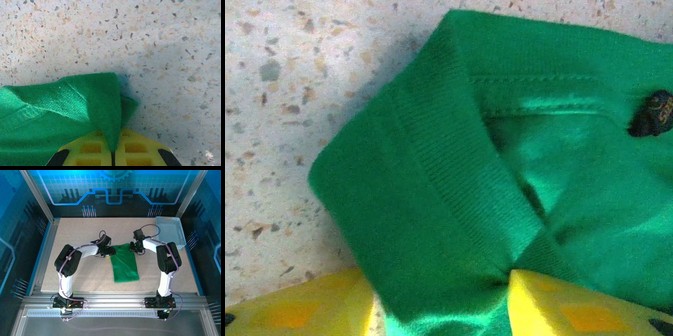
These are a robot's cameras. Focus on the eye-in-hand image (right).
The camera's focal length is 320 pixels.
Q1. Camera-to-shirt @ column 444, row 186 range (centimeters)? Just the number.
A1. 8.5

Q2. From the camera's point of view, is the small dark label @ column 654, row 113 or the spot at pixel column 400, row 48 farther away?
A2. small dark label @ column 654, row 113

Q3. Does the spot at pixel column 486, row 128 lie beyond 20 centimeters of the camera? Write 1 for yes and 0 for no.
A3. 0

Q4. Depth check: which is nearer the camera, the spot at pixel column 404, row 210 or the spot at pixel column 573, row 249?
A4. spot at pixel column 404, row 210

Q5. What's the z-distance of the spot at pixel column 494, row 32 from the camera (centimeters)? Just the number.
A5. 9.2

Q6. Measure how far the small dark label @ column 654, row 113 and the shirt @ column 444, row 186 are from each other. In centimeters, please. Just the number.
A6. 9.0

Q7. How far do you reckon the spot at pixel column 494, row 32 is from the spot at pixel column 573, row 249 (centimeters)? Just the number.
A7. 8.0

